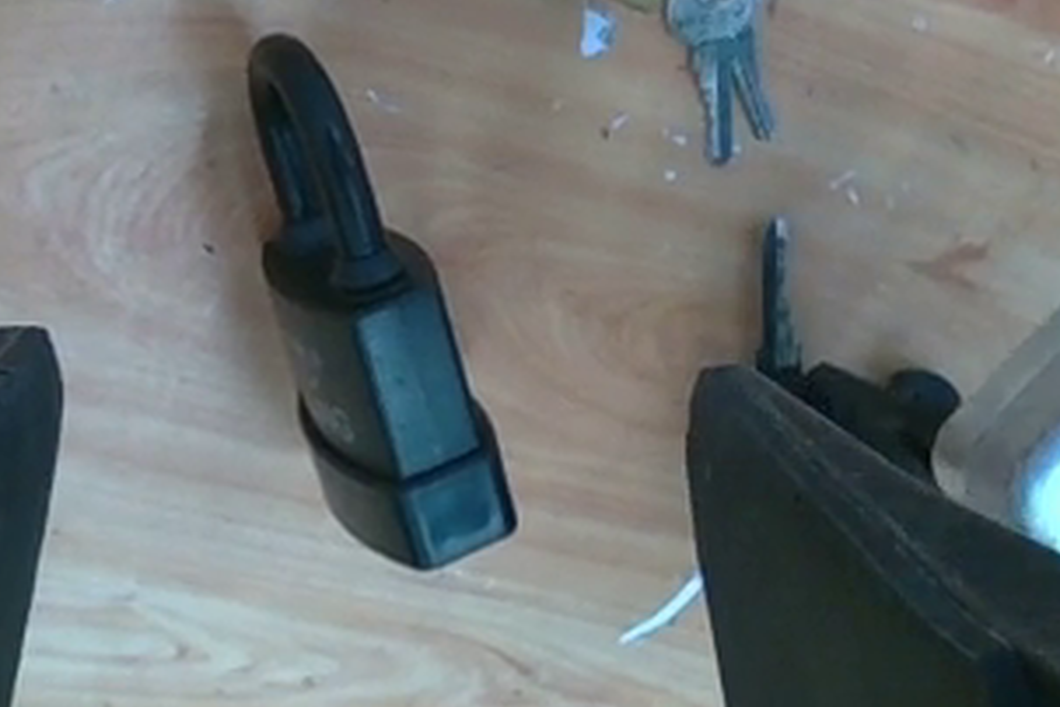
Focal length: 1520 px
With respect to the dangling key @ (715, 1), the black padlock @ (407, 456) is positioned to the left in the frame.
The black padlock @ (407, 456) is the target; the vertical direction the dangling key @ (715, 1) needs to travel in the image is down.
